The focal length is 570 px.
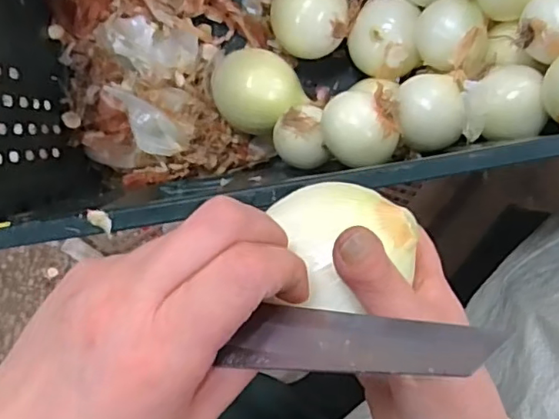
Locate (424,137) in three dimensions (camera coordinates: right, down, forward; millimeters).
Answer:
(138, -68, 526)

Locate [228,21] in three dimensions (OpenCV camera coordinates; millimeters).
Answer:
(-51, -207, 647)

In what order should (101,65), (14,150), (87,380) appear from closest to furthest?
(87,380), (14,150), (101,65)

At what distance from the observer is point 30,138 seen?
1.771 feet

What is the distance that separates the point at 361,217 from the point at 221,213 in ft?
0.23

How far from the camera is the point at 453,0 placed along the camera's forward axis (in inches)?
21.00

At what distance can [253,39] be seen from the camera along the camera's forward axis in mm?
648

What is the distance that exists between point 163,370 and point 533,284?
37.9cm

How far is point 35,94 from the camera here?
55.5cm

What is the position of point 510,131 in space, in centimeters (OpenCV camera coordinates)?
(21.2, -7.2, 49.9)

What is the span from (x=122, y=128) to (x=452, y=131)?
339mm

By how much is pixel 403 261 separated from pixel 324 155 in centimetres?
31.5

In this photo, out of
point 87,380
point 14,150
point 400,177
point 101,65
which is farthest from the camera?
point 101,65

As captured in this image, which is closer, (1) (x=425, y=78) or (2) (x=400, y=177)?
(2) (x=400, y=177)

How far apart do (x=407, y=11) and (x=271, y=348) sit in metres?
0.48

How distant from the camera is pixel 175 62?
2.086 feet

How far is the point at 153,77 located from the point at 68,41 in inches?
3.70

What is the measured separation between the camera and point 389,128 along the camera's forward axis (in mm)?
507

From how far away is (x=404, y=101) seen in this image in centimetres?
52.6

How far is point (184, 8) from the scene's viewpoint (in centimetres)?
63.5

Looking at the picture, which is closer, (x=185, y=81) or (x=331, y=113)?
(x=331, y=113)

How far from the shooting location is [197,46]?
0.64m

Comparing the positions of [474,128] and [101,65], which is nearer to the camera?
[474,128]
